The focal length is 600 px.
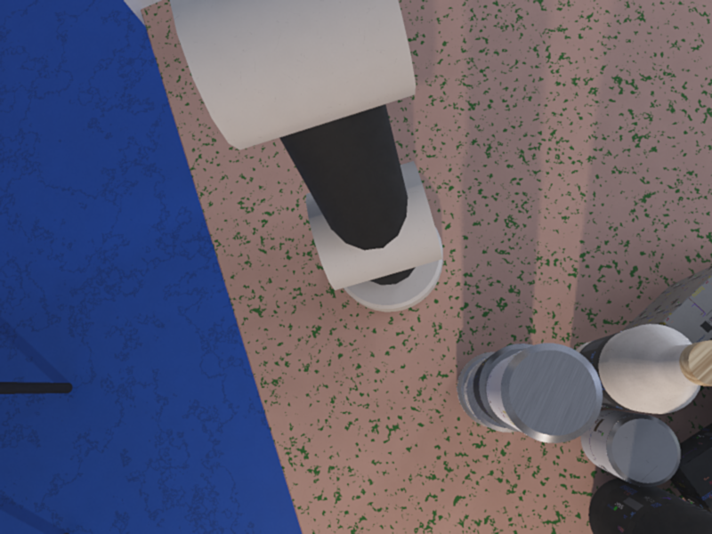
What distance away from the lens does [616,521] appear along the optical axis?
22.38 inches

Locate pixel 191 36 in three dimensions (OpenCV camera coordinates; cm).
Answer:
(-8.3, -11.7, 30.3)

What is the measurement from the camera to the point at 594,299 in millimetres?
713

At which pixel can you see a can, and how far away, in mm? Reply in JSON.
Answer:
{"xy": [546, 392], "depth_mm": 321}

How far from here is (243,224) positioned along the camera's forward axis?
2.618ft

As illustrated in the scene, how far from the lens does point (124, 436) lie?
5.138 feet

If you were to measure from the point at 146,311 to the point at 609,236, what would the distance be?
1265 mm

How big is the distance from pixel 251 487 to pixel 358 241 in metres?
1.140

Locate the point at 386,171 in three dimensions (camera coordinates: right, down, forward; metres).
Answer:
(0.023, -0.073, 0.457)

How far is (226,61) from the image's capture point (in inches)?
12.05

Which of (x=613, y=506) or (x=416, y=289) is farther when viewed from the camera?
(x=416, y=289)

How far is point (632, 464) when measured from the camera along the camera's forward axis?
22.09 inches

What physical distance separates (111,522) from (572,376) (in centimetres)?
153.4

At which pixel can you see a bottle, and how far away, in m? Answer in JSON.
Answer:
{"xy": [649, 368], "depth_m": 0.474}

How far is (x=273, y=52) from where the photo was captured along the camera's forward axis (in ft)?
0.999

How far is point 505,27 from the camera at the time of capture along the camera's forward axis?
79.7cm

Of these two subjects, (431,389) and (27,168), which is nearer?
(431,389)

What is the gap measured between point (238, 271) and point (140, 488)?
101.4cm

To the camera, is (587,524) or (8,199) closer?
(587,524)
